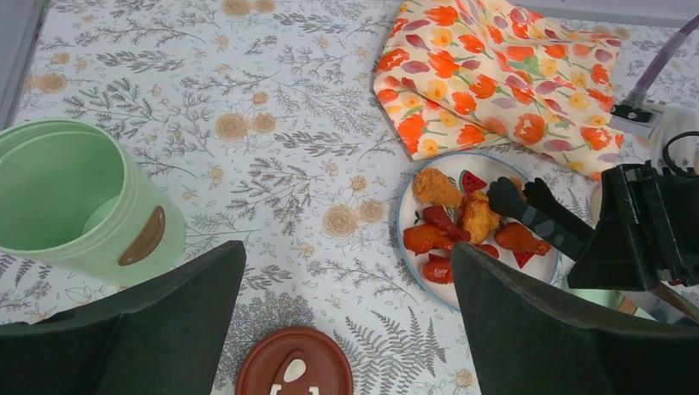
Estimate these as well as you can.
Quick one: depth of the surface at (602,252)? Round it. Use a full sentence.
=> Seen from the camera, the surface at (602,252) lies at a depth of 32 centimetres.
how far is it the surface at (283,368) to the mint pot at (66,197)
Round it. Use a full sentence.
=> distance from the surface at (283,368) to the mint pot at (66,197) is roughly 26 centimetres
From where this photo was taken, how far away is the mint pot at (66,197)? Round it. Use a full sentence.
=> From the viewpoint of this photo, the mint pot at (66,197) is 35 centimetres away.
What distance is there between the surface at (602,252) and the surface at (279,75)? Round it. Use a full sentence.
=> A straight line from the surface at (602,252) to the surface at (279,75) would be 43 centimetres long.
